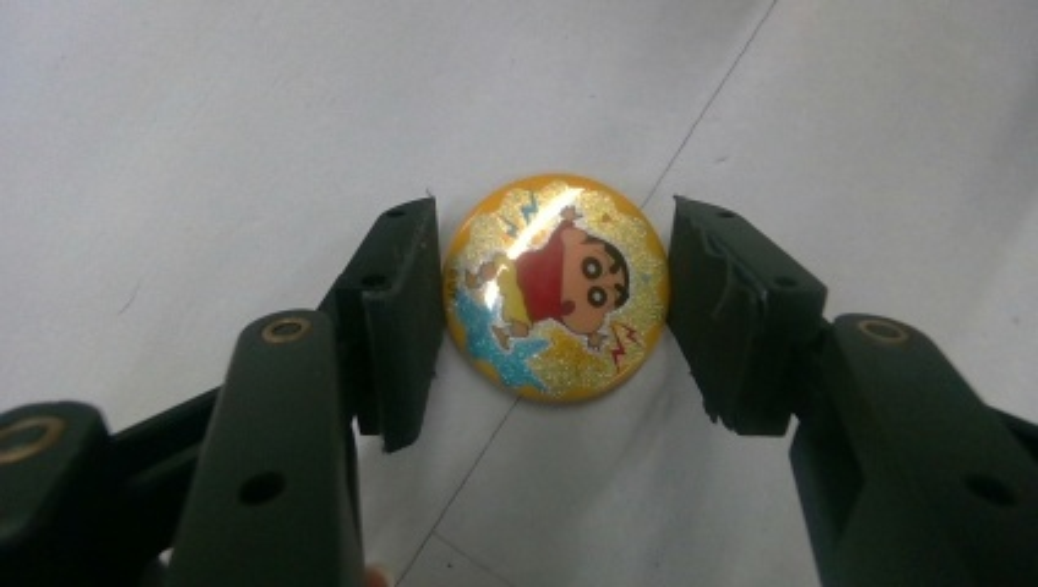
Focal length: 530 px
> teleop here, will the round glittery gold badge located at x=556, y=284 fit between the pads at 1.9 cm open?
no
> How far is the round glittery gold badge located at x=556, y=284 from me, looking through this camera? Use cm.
9.2 cm
